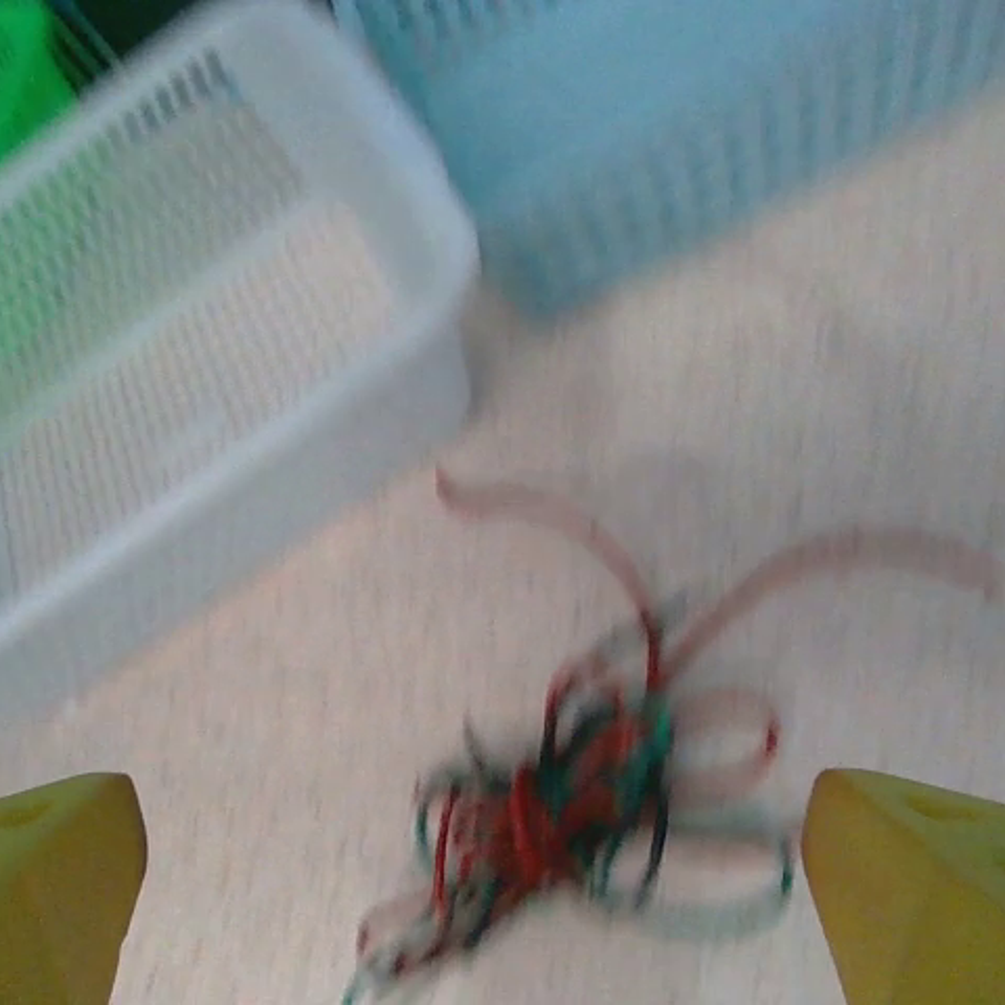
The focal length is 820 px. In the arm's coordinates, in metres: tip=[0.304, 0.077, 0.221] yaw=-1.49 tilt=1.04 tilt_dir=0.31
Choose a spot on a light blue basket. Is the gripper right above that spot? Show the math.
Light blue basket: pixel (691, 147)
Where the gripper would land: (704, 932)
Gap right in the picture ≈ 0.045 m
Gap up in the picture ≈ 0.251 m
Picture right, in the arm's axes = (cos(yaw), sin(yaw)) = (cos(-1.49), sin(-1.49)) = (0.081, -0.997)
Picture up, in the arm's axes = (-sin(yaw), cos(yaw)) = (0.997, 0.081)
Move = gap right × picture right + gap up × picture up = 0.045 × (0.081, -0.997) + 0.251 × (0.997, 0.081) = (0.254, -0.025) m
New position = tip + move = (0.304, 0.077) + (0.254, -0.025) = (0.558, 0.052) m
Length of the move = √(0.254² + (-0.025)²) = 0.255 m
Lined up (within 0.02 m)? 0.255 ≥ 0.02, so no
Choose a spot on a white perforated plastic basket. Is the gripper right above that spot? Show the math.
White perforated plastic basket: pixel (174, 344)
Where the gripper would land: (704, 932)
Gap right in the picture ≈ -0.244 m
Gap up in the picture ≈ 0.302 m
Picture right, in the arm's axes = (cos(yaw), sin(yaw)) = (cos(-1.49), sin(-1.49)) = (0.081, -0.997)
Picture up, in the arm's axes = (-sin(yaw), cos(yaw)) = (0.997, 0.081)
Move = gap right × picture right + gap up × picture up = -0.244 × (0.081, -0.997) + 0.302 × (0.997, 0.081) = (0.281, 0.268) m
New position = tip + move = (0.304, 0.077) + (0.281, 0.268) = (0.585, 0.345) m
Length of the move = √(0.281² + 0.268²) = 0.388 m
Lined up (within 0.02 m)? 0.388 ≥ 0.02, so no
